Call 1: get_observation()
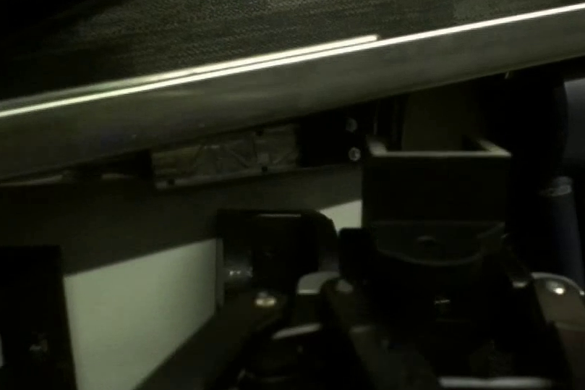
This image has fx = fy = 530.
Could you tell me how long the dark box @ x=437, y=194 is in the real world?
It comes to about 4.1 centimetres.

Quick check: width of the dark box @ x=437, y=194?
I'd estimate 2.0 centimetres.

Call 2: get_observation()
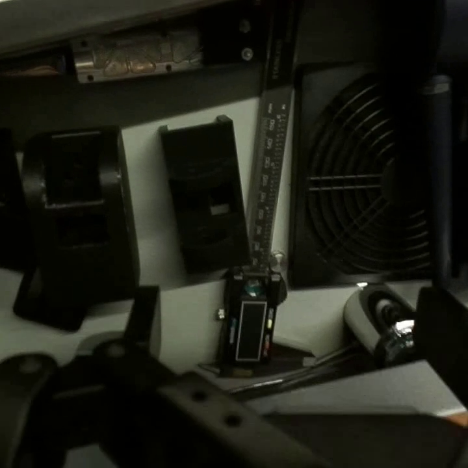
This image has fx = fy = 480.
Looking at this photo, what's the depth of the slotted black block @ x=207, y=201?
23.9 centimetres, roughly.

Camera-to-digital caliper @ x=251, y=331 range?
Close to 28.6 centimetres.

